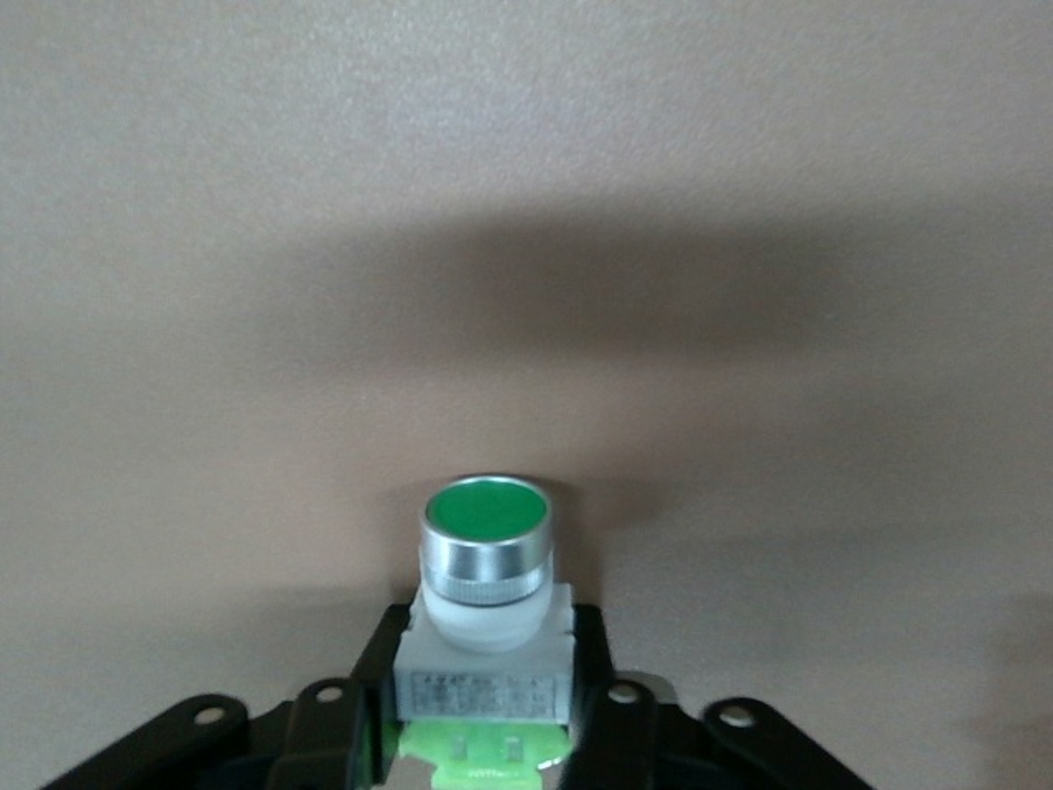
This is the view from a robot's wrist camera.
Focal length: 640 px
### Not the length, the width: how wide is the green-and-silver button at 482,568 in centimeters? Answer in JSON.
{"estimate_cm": 2.6}

